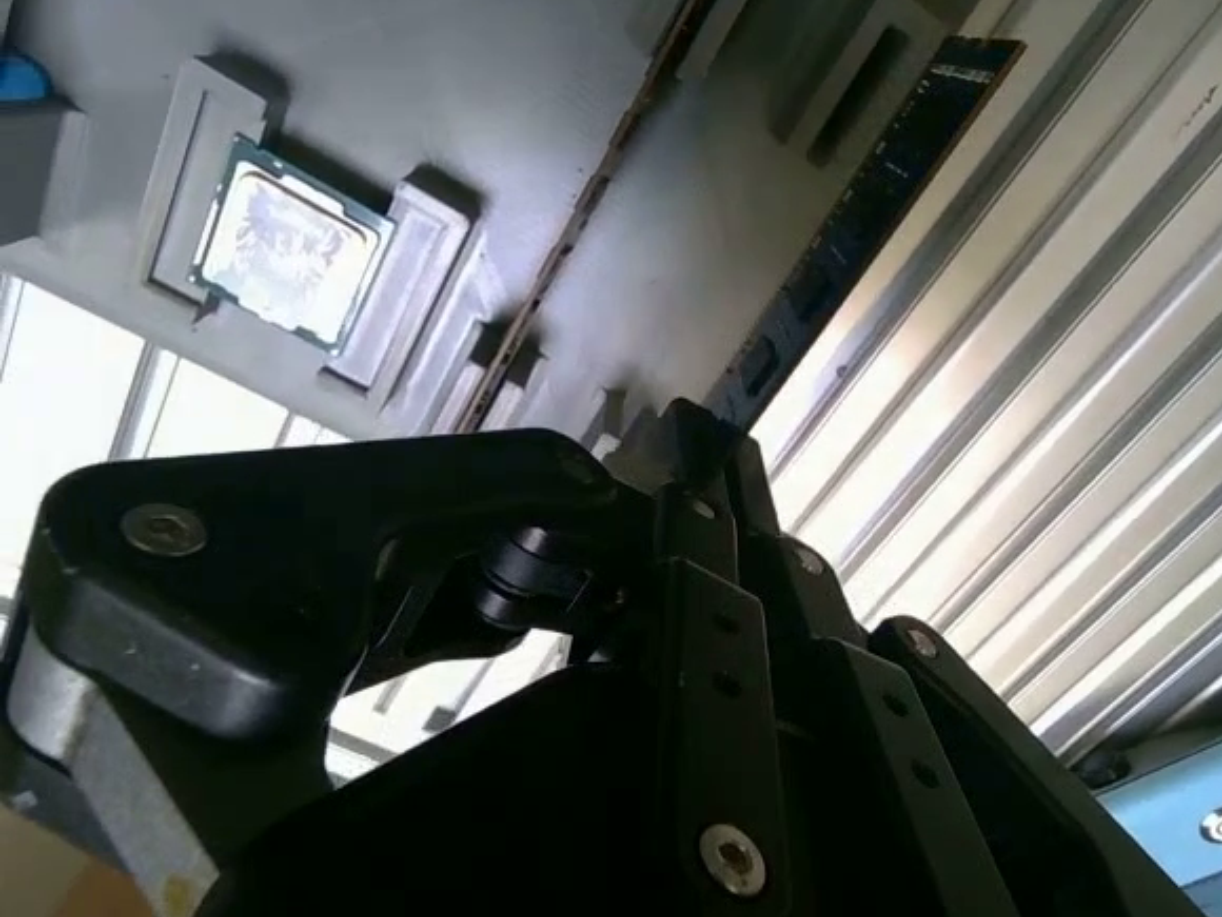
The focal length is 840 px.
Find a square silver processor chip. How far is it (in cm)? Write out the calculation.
Location: (291, 251)
Opposite edges: (253, 313), (318, 183)
Span in pixels = sqrt((318 - 253)^2 + (313 - 183)^2) = 145 px
Physical span: about 3.5 cm
Distance = focal length * physical span / span in pixels = 840 * 3.5 / 145 = 20.3 cm
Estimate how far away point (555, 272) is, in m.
0.20
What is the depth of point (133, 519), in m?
0.07
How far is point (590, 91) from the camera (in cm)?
18.3
